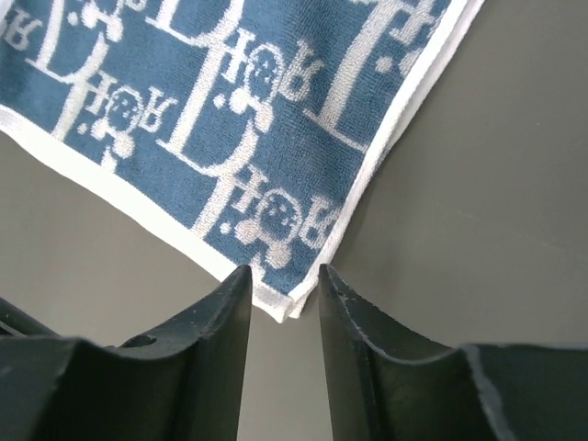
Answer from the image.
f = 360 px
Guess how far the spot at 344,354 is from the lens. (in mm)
84 mm
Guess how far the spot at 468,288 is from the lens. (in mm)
163 mm
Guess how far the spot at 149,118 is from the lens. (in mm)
204 mm
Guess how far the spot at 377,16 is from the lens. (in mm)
158 mm
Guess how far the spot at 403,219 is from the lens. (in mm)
169 mm
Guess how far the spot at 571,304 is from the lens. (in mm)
150 mm
